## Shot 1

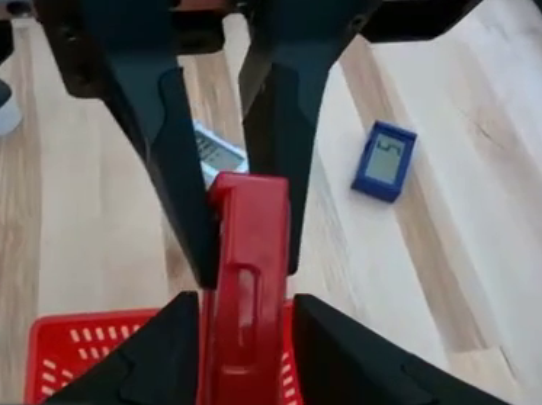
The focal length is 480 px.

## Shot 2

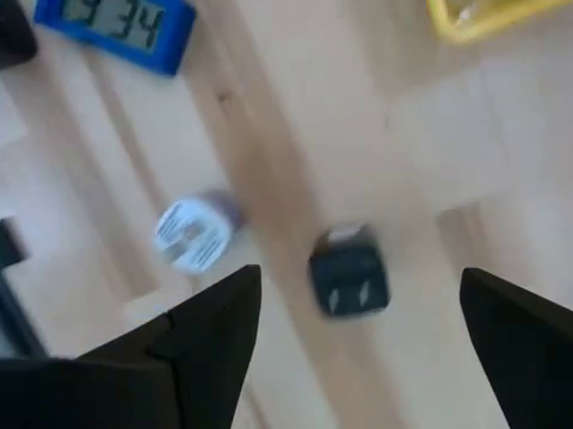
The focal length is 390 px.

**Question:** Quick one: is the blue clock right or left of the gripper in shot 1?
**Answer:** Right.

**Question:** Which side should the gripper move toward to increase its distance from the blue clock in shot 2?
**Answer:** Right.

